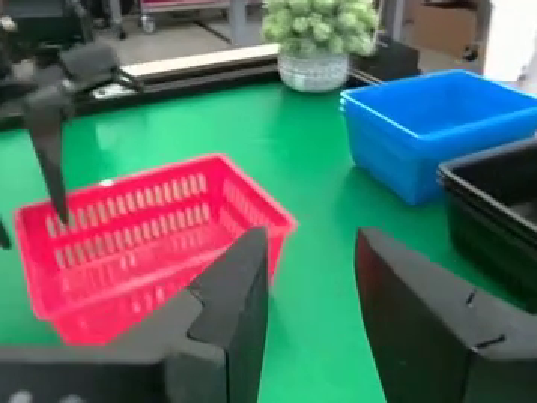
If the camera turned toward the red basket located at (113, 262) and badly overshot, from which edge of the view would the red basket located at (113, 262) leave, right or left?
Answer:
Right.
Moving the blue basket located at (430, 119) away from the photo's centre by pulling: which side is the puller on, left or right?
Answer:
Right.
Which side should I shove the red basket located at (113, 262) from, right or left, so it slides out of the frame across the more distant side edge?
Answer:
Left.
